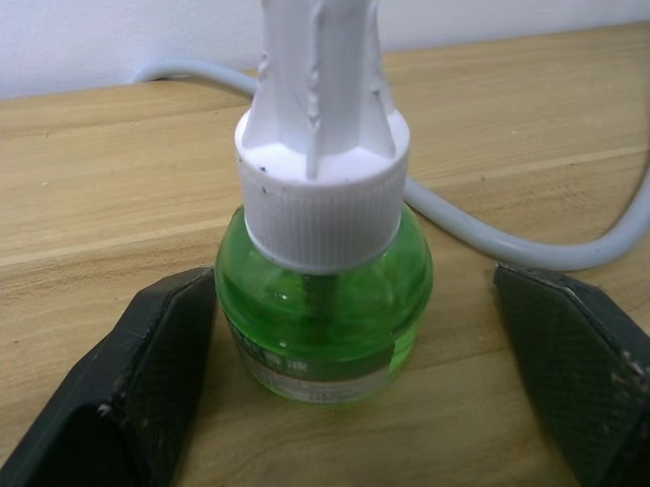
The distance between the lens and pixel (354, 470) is 82 mm.
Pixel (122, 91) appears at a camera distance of 193 mm.
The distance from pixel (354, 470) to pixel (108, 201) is 117 mm.
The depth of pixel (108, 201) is 139 mm.
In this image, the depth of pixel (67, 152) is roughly 161 mm.
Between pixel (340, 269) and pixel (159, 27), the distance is 181 mm.
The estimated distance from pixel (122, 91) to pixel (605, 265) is 212 mm.
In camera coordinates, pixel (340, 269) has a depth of 62 mm.
